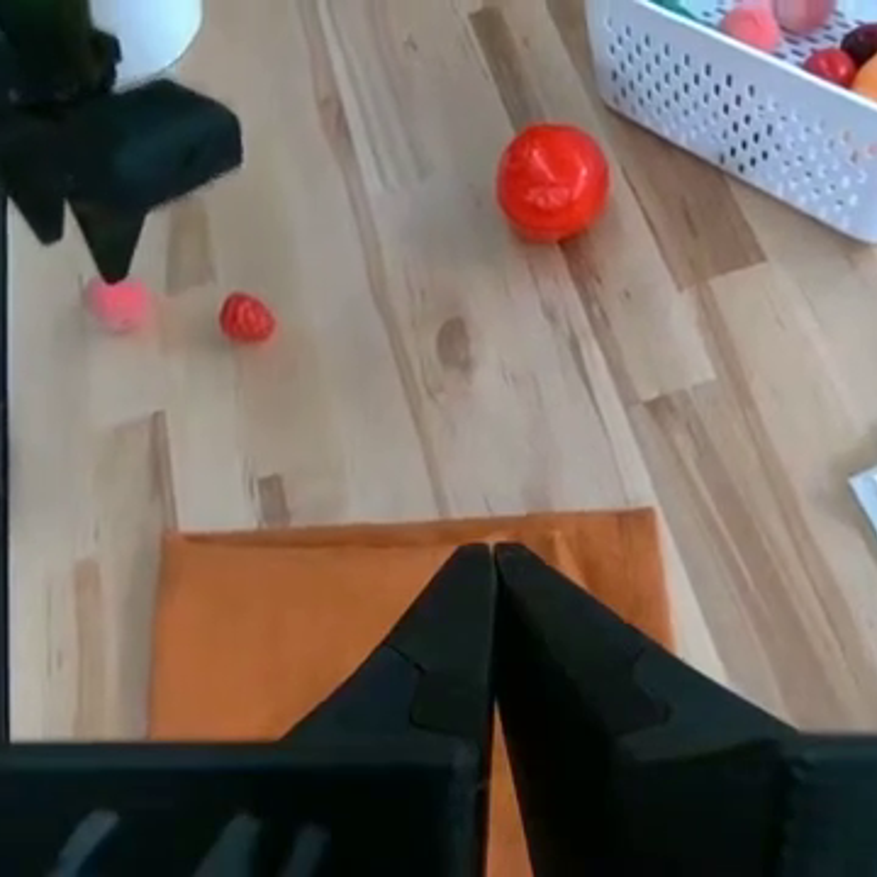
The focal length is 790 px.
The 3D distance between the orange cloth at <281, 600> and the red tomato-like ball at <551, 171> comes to 23.3 cm.
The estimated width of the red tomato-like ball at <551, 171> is 5.2 cm.
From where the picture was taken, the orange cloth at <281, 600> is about 34.9 cm away.
